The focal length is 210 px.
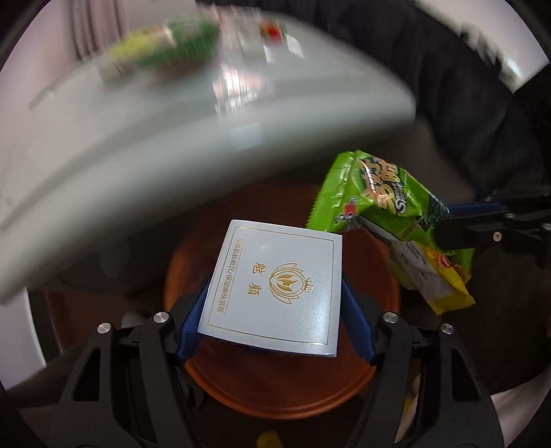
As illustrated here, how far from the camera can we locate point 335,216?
0.114 meters

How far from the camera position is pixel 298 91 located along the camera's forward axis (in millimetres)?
177

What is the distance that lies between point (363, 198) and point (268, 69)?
0.618 feet

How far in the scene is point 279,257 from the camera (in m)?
0.099

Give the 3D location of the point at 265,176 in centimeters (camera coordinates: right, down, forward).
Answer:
(-0.8, -3.2, 14.4)

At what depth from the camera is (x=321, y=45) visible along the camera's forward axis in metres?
0.268

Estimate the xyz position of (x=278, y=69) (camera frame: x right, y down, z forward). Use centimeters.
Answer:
(0.2, -17.8, 19.7)

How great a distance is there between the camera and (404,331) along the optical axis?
6.1 cm

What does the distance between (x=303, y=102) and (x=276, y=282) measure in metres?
0.159

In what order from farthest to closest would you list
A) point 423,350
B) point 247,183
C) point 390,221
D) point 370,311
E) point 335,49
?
point 335,49 > point 247,183 > point 390,221 > point 370,311 > point 423,350

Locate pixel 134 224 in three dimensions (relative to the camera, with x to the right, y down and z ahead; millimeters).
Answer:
(-89, 1, 110)

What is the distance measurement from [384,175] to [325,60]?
0.781 ft

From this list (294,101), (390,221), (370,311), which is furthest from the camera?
(294,101)

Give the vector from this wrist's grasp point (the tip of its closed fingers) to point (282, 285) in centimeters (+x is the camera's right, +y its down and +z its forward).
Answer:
(0.3, -0.7, -3.9)

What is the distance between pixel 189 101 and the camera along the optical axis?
0.151 metres

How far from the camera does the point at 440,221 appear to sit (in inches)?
3.77

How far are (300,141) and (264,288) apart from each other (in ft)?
0.343

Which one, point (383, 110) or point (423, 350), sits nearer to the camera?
point (423, 350)

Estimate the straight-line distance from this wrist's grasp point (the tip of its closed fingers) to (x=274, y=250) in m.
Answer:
0.037

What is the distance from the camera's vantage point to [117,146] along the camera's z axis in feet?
0.398

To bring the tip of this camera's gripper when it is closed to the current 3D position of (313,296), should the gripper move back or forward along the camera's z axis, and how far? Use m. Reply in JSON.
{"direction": "back", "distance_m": 0.042}

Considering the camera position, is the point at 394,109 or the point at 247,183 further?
the point at 394,109

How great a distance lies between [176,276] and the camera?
0.155m

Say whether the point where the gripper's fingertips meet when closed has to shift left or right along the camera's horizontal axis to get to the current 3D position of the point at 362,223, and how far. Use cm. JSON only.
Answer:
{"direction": "right", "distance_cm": 5.1}

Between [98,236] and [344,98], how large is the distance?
0.811ft

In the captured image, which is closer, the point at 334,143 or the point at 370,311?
the point at 370,311

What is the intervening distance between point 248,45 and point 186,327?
1.126ft
